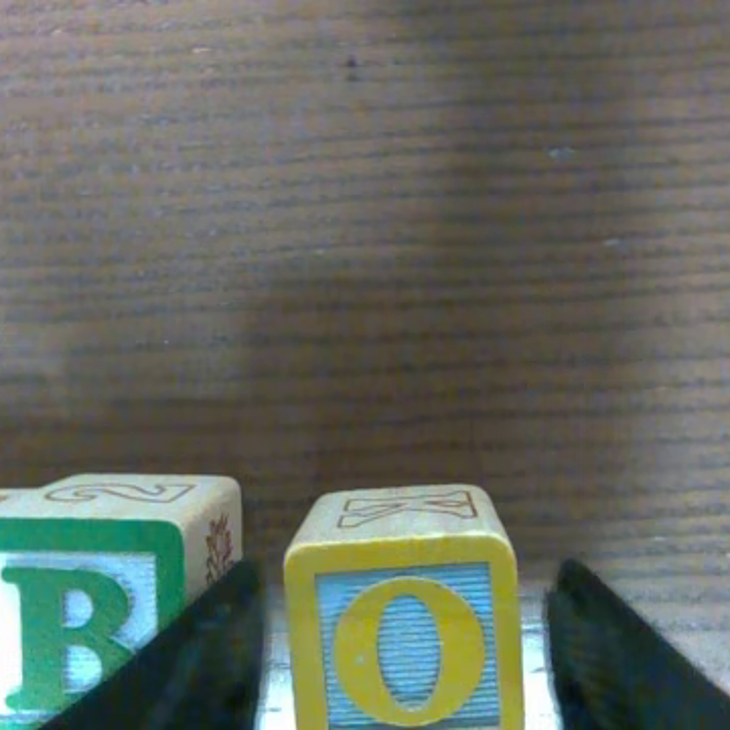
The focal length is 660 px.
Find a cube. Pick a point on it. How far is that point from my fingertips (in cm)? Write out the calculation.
Where the fingertips would meet: pixel (394, 599), depth ≈ 9.5 cm
Cube: pixel (398, 564), depth ≈ 8.2 cm
Forward = object depth - fingertip depth = 8.2 - 9.5 = -1.3 cm
Right of the fingertips ≈ 0.1 cm
Down from the fingertips ≈ -0.9 cm
Distance = √(forward² + right² + down²) = √((-1.3)² + 0.1² + (-0.9)²) = 1.6 cm
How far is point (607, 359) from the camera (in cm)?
11.3
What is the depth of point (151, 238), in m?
0.112
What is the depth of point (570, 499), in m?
0.113
